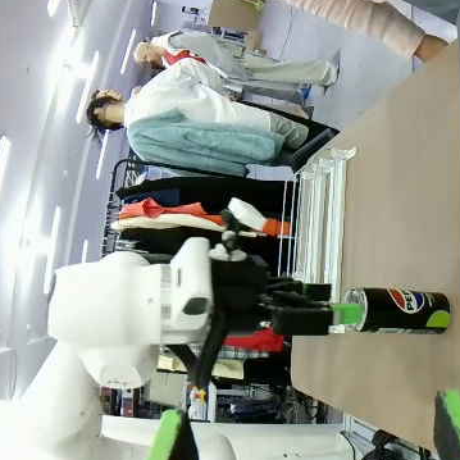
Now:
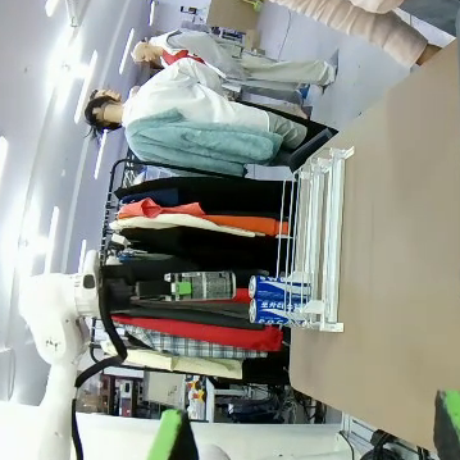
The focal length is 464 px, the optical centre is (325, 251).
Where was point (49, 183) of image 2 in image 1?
[51, 184]
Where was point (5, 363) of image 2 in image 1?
[7, 363]
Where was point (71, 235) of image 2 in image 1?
[72, 235]
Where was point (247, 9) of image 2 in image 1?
[249, 9]
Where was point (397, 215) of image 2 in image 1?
[399, 216]
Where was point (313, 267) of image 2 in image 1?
[314, 267]
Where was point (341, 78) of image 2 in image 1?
[343, 79]
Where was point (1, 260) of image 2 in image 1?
[3, 260]
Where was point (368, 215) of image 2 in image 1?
[369, 216]
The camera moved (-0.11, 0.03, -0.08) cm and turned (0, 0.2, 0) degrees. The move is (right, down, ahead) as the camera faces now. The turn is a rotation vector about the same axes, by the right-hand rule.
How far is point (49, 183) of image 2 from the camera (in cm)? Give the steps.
Same point in image 1: (51, 184)
Lens distortion: too large to triangulate
Depth by eye ≈ 386.1 cm
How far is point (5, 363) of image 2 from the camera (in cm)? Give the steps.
Same point in image 1: (7, 363)
Lens distortion: too large to triangulate
Depth by eye ≈ 324.5 cm
